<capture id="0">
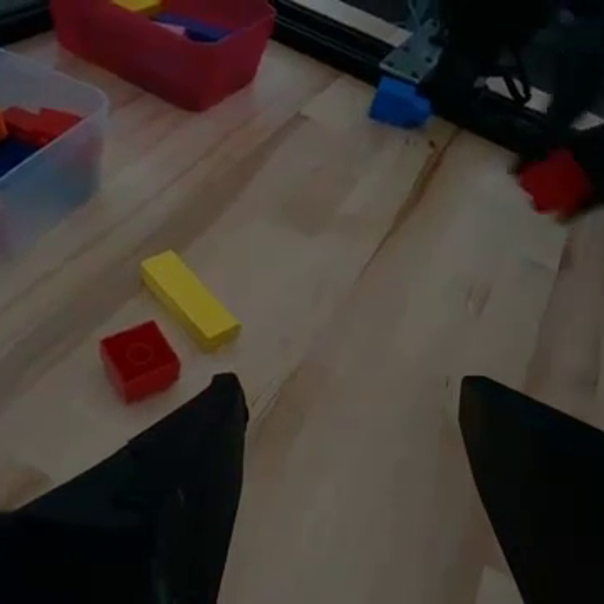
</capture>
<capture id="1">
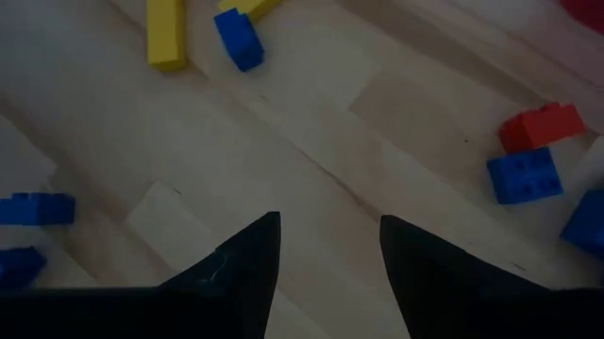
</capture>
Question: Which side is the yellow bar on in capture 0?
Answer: left

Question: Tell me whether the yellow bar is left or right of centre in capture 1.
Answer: left

